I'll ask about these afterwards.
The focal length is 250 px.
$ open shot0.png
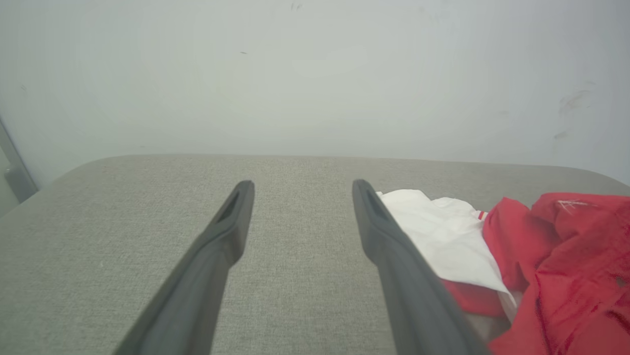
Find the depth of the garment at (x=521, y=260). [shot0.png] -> approx. 20.7 cm
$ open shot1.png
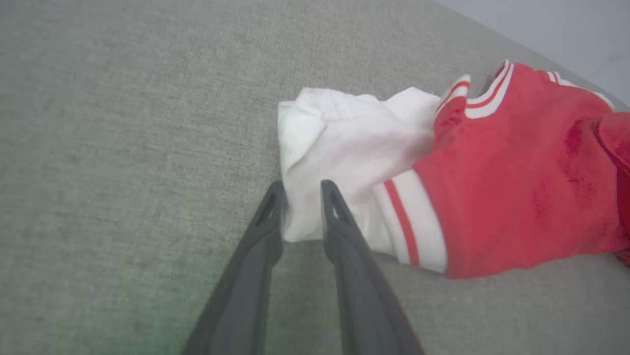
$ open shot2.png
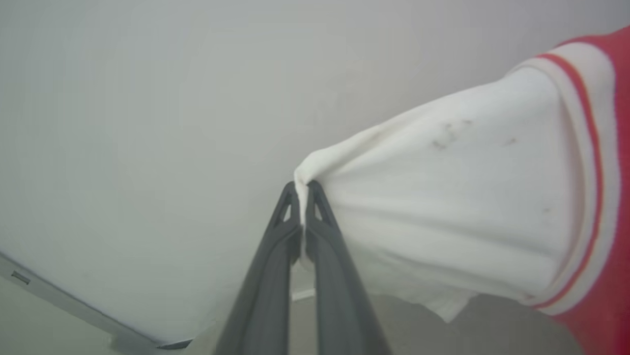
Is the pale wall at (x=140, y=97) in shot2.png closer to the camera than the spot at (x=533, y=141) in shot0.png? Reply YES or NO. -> YES
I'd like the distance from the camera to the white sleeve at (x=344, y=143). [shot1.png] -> approx. 12.1 cm
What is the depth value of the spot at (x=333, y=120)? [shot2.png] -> approx. 34.3 cm
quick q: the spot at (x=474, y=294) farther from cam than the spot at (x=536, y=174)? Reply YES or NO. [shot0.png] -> NO
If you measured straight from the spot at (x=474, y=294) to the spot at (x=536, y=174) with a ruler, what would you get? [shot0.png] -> approx. 38.4 cm
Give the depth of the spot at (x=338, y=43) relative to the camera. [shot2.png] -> approx. 29.1 cm
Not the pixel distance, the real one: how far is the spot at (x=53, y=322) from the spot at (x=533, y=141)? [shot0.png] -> approx. 96.2 cm
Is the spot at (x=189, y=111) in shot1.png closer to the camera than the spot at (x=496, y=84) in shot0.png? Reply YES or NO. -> YES
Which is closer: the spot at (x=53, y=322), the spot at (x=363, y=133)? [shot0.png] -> the spot at (x=53, y=322)
